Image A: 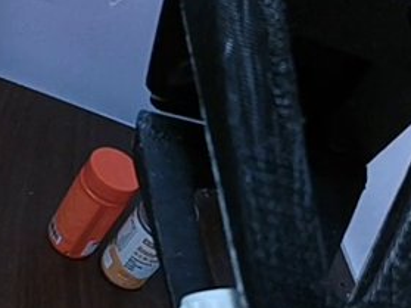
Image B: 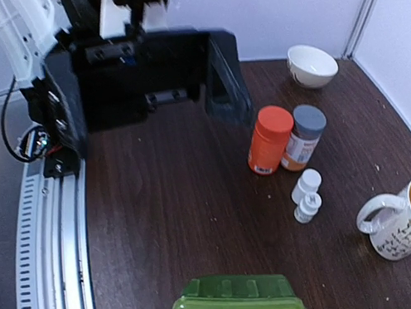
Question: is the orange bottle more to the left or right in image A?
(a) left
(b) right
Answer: (a) left

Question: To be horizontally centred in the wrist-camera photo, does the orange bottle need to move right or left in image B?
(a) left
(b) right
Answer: (a) left

